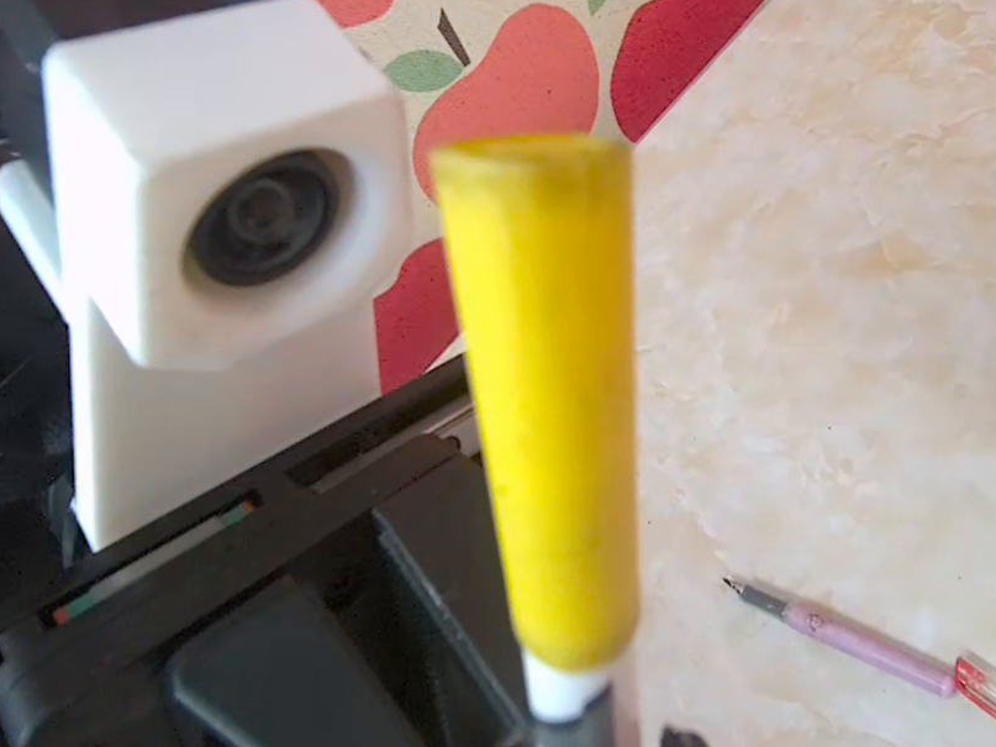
What horizontal direction, left or right, takes the pink pen at (905, 663) to the yellow cap at (535, 195) in this picture?
Answer:
Left.
From this view, does the yellow cap at (535, 195) appear narrower than 2.8 cm? Return a boolean.
Answer:
True
compared to the yellow cap at (535, 195), is the pink pen at (905, 663) farther from or closer to the camera?
Answer:
Farther.
